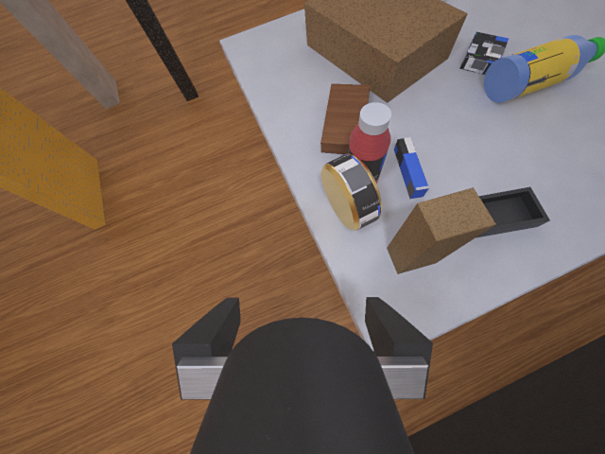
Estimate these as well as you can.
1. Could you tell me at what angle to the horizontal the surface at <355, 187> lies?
22°
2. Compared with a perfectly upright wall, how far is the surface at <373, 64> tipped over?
0°
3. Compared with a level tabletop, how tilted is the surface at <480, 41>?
0°
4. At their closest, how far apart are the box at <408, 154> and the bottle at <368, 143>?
0.03 m
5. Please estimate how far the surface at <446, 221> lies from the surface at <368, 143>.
0.12 m
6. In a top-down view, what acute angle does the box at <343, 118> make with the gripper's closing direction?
80°
